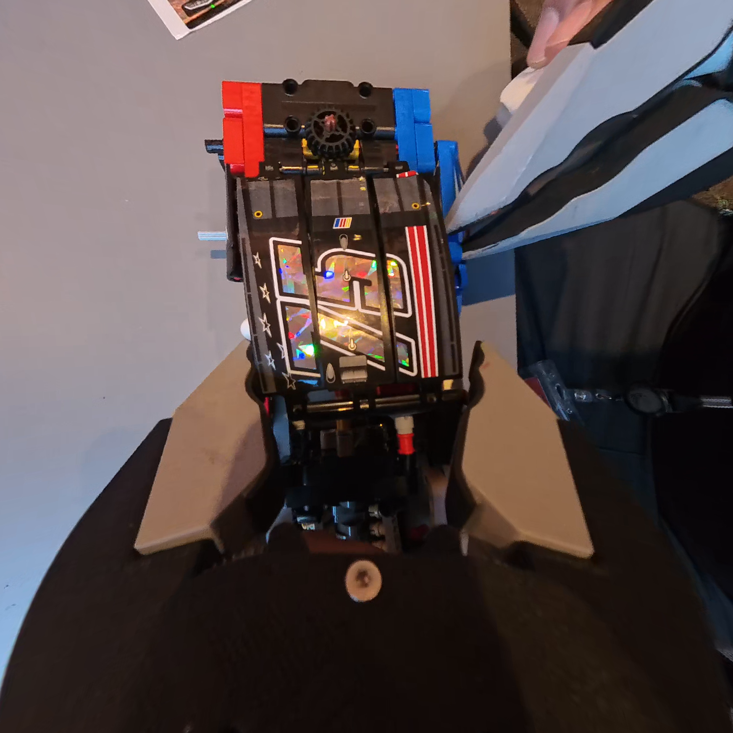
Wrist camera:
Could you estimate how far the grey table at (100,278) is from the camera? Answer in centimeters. 16.3 cm
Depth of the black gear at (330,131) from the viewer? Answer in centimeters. 11.8 cm
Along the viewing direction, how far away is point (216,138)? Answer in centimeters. 17.5 cm
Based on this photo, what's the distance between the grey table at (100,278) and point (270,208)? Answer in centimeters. 12.1 cm
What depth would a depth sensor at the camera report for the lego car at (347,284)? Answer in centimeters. 10.6 cm
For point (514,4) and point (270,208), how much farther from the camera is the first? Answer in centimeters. 68.9 cm
